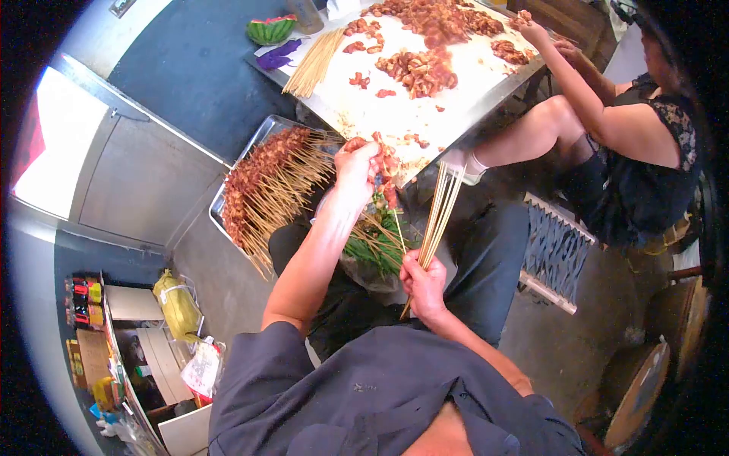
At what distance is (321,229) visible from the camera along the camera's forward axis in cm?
35.1

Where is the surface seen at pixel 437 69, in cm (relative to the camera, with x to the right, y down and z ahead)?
(15.6, -34.3, 37.9)

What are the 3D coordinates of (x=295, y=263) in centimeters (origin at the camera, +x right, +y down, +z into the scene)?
(-10.5, 4.5, 35.0)

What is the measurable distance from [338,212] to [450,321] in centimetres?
25.3

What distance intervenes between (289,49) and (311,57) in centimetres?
14.6

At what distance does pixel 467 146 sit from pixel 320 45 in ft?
1.786

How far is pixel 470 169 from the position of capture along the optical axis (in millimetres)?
676

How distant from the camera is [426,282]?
1.202 feet

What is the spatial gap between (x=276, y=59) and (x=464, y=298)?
838 millimetres

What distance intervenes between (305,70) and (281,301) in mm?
567

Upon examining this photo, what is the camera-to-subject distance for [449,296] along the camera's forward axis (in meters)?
0.435

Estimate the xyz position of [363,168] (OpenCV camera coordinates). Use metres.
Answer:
(0.000, -0.100, 0.345)

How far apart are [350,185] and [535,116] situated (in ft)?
1.529

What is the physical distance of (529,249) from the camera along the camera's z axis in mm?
513

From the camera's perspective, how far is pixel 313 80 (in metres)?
0.488

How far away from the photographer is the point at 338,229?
35.7cm

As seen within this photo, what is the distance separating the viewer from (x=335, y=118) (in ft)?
1.478

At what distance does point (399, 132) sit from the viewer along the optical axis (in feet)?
1.343
